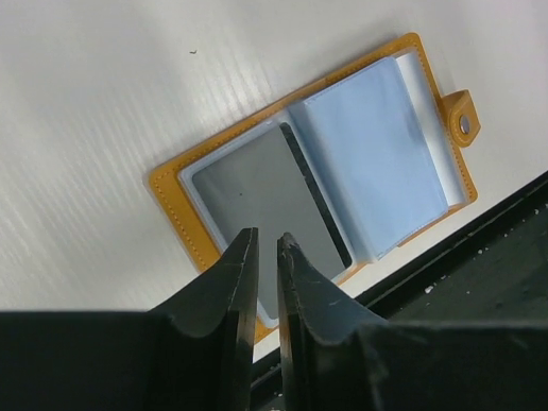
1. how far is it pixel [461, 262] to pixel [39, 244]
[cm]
24.0 cm
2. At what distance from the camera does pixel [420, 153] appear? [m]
0.225 m
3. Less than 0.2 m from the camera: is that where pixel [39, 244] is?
yep
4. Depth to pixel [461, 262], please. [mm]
269 mm
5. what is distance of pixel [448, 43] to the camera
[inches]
9.3 in
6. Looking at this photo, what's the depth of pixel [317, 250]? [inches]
8.5 in
